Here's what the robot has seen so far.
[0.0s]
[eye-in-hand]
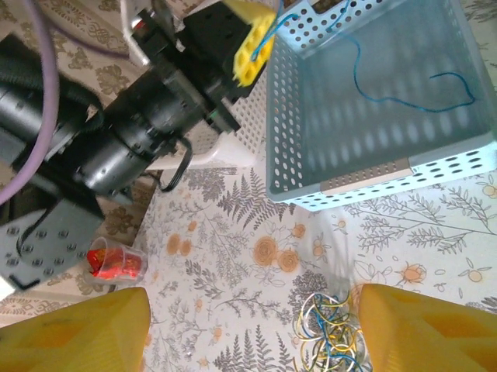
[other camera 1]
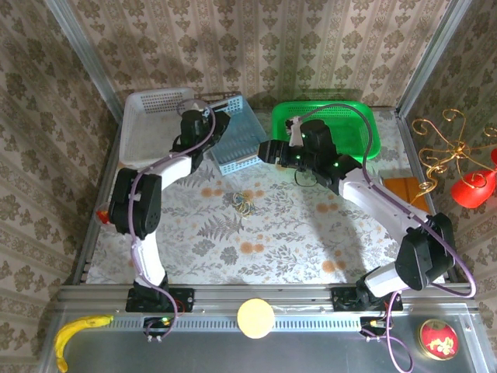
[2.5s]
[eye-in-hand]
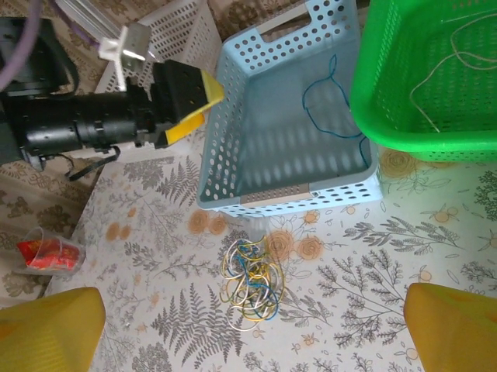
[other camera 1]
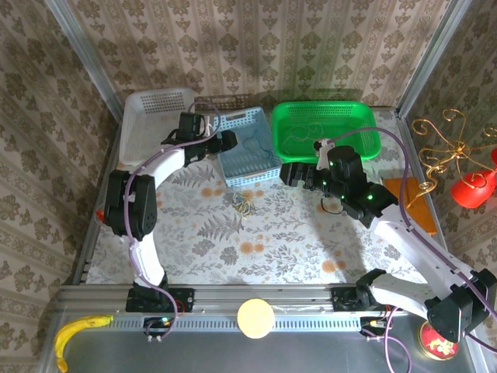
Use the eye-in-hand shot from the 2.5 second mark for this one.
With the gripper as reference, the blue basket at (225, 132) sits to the left.
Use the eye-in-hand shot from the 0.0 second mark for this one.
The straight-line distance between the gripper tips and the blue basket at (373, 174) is 19.6 centimeters.
